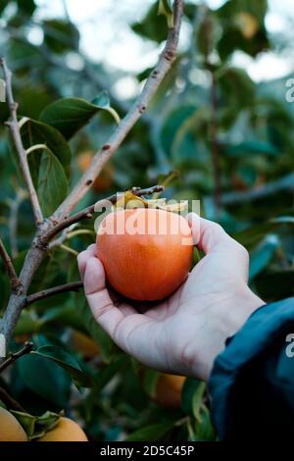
Question: The ripe persimmon held in hand at pixel (145, 252) — how wide is it in reality (centimeters)?
Answer: That'd be about 7.3 cm.

